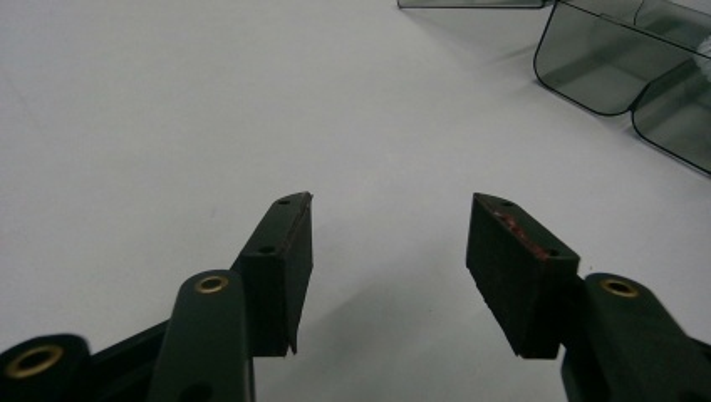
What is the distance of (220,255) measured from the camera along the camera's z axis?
0.16 m

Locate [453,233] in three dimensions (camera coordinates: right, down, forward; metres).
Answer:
(0.049, 0.016, 0.182)

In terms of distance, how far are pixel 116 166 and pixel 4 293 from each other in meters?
0.07

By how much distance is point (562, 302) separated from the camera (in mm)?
72

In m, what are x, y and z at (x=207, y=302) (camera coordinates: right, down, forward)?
(-0.026, 0.017, 0.063)

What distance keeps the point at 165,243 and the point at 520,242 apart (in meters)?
0.14

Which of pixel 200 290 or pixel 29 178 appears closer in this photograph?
pixel 200 290

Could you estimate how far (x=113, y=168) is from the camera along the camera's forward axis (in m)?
0.18

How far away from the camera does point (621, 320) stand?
58 mm

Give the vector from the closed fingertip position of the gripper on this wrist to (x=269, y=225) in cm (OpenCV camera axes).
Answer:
(-3.0, -0.2, -2.8)

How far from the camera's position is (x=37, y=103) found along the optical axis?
0.20m

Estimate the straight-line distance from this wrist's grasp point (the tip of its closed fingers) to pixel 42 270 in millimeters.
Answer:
136

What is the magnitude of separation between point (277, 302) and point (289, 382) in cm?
7.3

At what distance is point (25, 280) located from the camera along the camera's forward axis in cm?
13.8

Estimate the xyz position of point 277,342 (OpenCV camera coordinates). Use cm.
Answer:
(-1.7, 3.0, 7.8)

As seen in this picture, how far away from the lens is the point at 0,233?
14.9 cm

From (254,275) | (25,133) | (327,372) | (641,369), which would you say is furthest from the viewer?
(25,133)

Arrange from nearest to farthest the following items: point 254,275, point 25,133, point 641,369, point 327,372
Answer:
point 641,369, point 254,275, point 327,372, point 25,133

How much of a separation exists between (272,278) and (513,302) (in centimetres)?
5.2

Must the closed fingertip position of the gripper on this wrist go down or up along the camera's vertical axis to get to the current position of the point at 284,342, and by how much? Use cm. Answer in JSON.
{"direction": "down", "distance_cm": 2.3}

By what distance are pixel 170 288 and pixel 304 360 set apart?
0.06 meters

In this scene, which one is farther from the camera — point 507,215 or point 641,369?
point 507,215

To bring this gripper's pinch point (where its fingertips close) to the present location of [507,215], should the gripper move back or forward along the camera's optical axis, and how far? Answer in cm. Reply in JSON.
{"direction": "back", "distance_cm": 2.4}

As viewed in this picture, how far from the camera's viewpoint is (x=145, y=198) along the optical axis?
0.565ft

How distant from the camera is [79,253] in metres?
0.15

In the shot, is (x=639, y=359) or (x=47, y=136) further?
(x=47, y=136)

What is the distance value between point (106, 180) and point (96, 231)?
0.105ft
